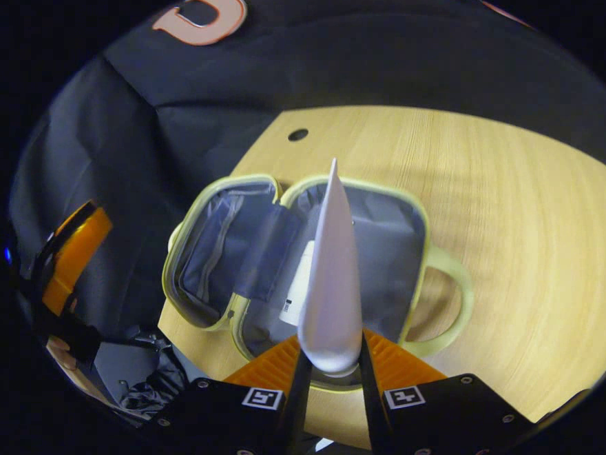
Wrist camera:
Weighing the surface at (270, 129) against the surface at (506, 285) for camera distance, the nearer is the surface at (506, 285).
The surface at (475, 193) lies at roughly 276 mm from the camera.
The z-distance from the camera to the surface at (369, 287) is 273 mm.
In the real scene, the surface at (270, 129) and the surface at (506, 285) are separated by 692 mm, point to point.
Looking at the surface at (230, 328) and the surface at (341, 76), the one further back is the surface at (341, 76).
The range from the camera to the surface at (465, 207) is 277 mm.
